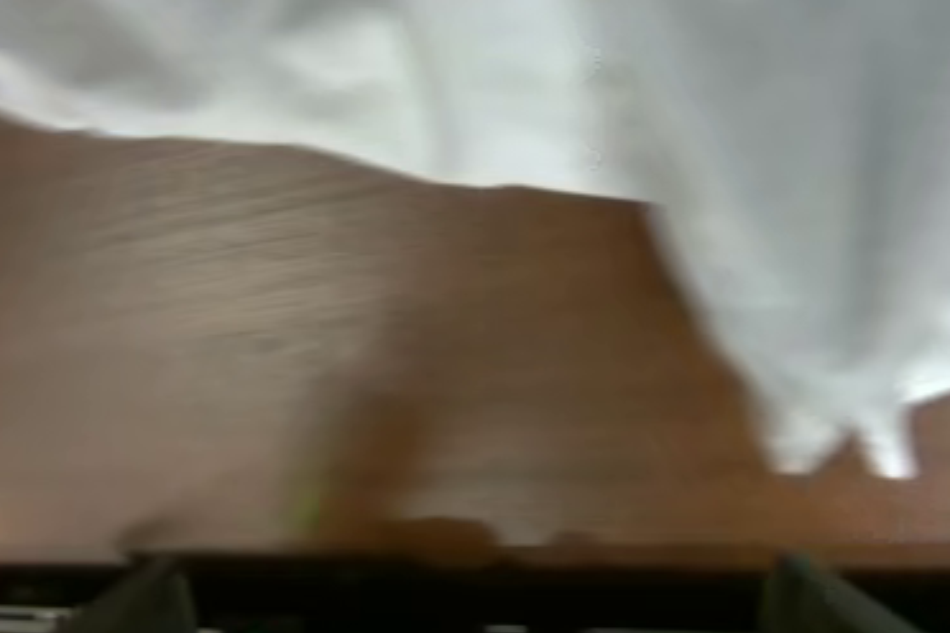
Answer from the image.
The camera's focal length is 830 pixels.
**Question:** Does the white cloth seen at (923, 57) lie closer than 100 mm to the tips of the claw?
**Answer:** No.

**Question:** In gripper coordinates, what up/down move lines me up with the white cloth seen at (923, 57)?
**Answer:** Up by 44 mm.

